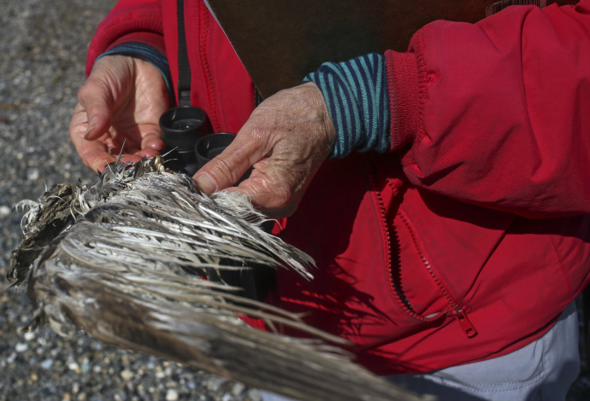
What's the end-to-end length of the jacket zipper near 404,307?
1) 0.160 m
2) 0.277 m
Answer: 1) 0.160 m
